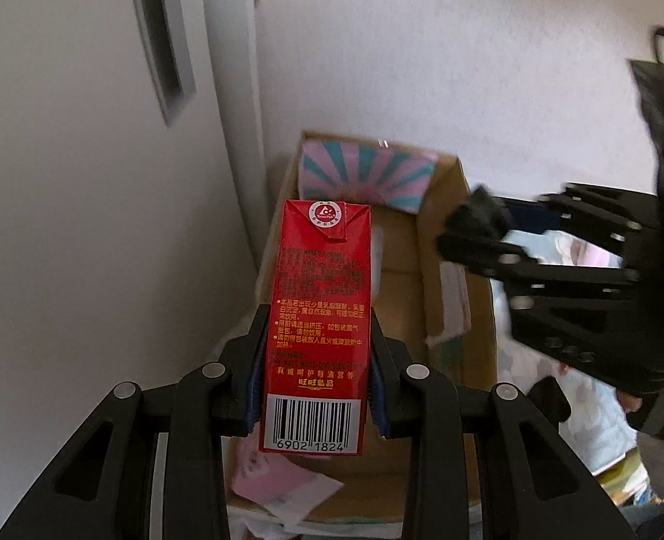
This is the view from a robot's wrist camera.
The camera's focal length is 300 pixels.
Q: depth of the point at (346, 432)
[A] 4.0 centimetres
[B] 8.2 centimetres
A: [B] 8.2 centimetres
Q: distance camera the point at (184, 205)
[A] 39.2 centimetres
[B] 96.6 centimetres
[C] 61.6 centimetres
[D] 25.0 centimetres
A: [D] 25.0 centimetres
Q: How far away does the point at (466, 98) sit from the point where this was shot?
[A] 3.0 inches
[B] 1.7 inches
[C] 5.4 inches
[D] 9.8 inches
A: [D] 9.8 inches
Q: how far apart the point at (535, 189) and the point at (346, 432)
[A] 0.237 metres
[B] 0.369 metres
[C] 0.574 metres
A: [B] 0.369 metres
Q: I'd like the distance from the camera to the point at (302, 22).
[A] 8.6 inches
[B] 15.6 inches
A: [A] 8.6 inches
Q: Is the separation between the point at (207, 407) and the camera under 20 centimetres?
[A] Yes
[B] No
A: [A] Yes
